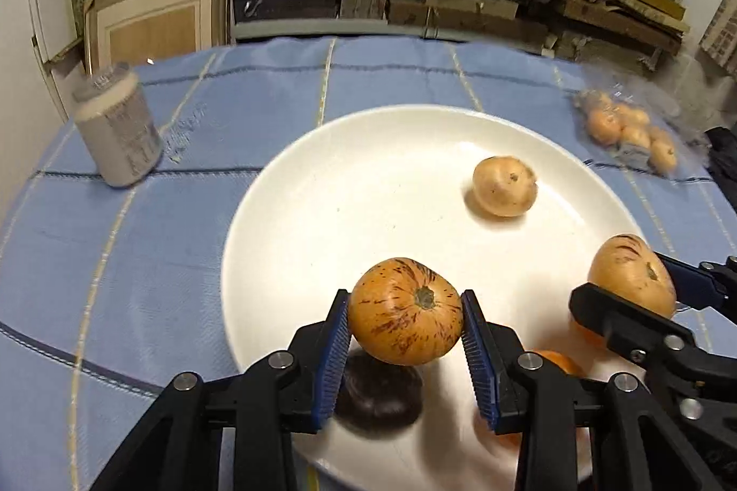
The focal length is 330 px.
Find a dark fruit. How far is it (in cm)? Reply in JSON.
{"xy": [378, 393], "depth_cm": 11.5}
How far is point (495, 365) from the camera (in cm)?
7.9
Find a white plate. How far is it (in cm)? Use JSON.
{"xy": [276, 225], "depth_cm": 17.3}
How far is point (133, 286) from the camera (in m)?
0.152
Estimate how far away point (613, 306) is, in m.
0.100
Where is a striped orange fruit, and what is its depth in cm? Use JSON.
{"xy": [405, 317], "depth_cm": 9.8}
